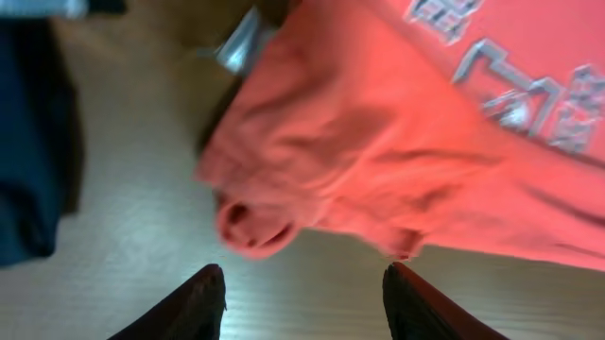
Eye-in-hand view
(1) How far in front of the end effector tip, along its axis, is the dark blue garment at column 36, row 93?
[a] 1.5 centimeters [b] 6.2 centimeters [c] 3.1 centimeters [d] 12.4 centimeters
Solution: b
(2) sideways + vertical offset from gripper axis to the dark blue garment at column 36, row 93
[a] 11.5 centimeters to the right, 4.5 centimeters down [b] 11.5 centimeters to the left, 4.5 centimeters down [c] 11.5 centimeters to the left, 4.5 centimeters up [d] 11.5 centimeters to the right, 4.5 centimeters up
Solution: c
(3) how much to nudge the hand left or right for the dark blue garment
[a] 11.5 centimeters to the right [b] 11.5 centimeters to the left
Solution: b
